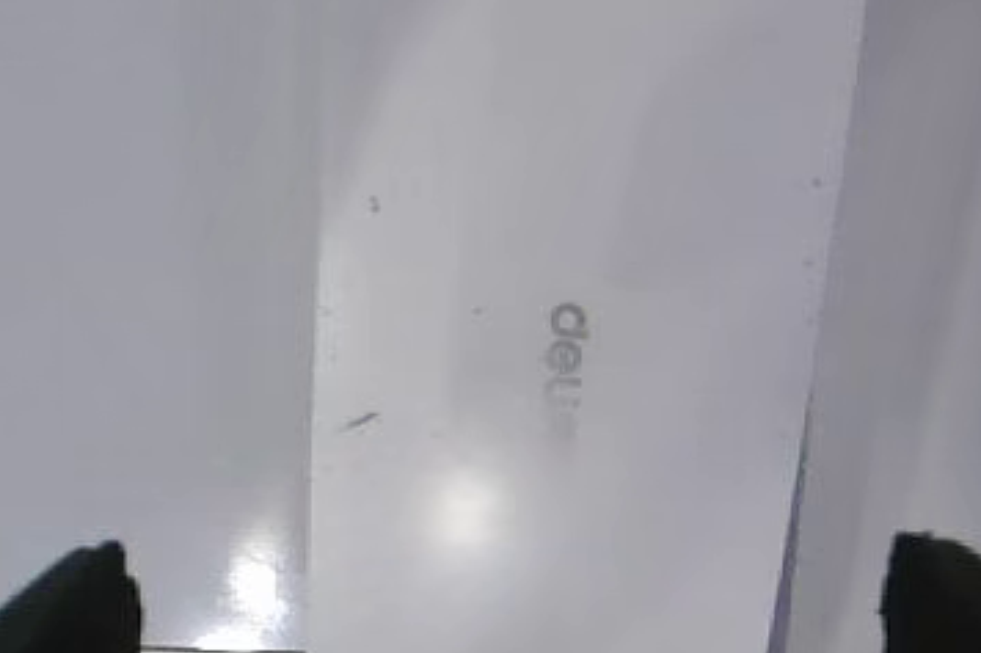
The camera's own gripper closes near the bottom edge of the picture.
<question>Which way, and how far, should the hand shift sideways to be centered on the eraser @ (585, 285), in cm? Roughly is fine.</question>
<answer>right 1 centimetre</answer>
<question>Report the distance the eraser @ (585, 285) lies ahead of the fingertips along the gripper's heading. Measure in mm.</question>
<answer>51 millimetres</answer>
